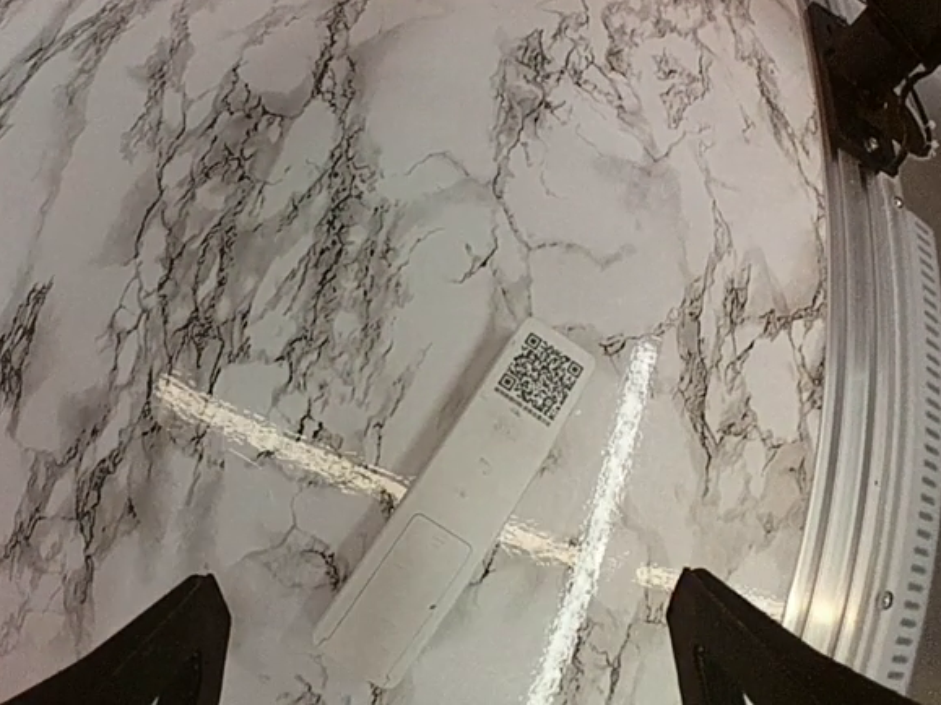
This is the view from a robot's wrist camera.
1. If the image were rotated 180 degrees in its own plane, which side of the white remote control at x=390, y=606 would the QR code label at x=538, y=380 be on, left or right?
left
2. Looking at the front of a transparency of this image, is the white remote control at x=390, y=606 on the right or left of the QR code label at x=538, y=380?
left
